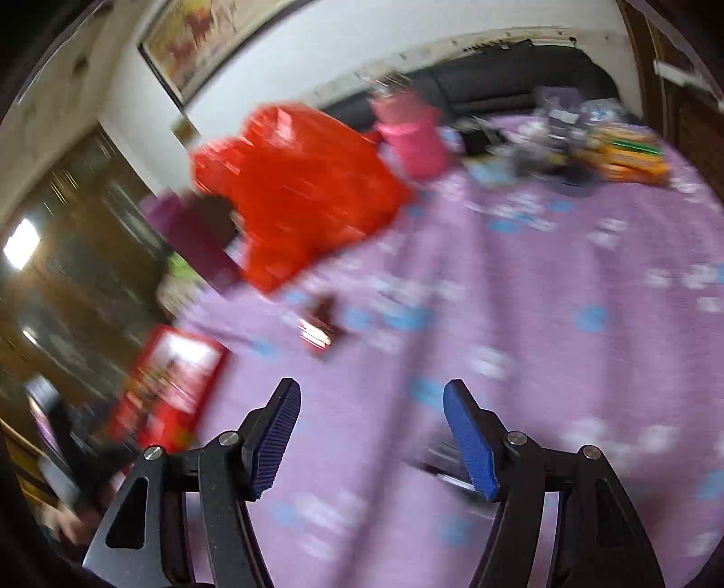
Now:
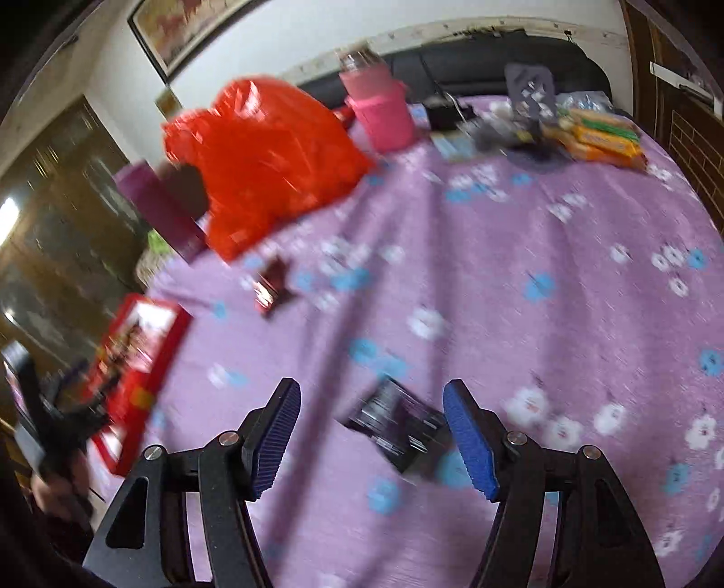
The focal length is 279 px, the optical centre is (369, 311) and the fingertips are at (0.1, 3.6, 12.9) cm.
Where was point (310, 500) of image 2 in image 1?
[379, 541]
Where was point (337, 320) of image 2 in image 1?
[398, 361]
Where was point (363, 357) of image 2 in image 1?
[428, 398]
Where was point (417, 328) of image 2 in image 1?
[480, 367]
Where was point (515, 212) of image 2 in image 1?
[560, 241]
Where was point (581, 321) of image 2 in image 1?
[629, 350]
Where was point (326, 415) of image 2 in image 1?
[393, 457]
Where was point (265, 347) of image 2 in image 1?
[319, 388]
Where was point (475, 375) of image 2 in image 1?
[537, 409]
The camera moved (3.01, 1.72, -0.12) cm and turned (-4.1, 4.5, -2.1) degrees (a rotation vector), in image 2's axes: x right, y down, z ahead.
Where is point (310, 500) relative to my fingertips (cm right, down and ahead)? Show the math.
Match in image 1: (379, 541)
Lens distortion: too large to triangulate
Depth by eye ≈ 15.6 cm
Right of the camera ≈ -4.0 cm
Down from the camera ≈ 13.0 cm
Offset = (right, down, depth) - fingertips = (-4.0, 13.0, 15.6) - (0.1, 3.6, 12.9) = (-4.1, 9.4, 2.7) cm
Between the fingers? no
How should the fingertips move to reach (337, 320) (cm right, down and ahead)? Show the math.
Match in image 1: (398, 361)
Lens distortion: small
Corrected for the turn = (398, 361) rotated by (4.1, -4.5, 2.1) degrees = (374, 341)
Disparity in x = 374 - 337 = 37 px
Pixels from centre = 374 - 369 = 5 px
Depth = (focal length * move right - pixels from centre * move ahead) / disparity = (279 * 3.01 - 5 * (-0.12)) / 37 = (839.79 - (-0.6)) / 37 = 840.39 / 37 = 22.7 cm
Right of the camera = (x - centre x) * depth / focal length = (337 - 369) * 22.7 / 279 = -2.6 cm
Down from the camera = (y - centre y) * depth / focal length = (320 - 311) * 22.7 / 279 = 0.7 cm
Offset = (right, down, depth) - fingertips = (-2.6, 0.7, 22.7) - (0.1, 3.6, 12.9) = (-2.7, -2.9, 9.8) cm
Between the fingers? no
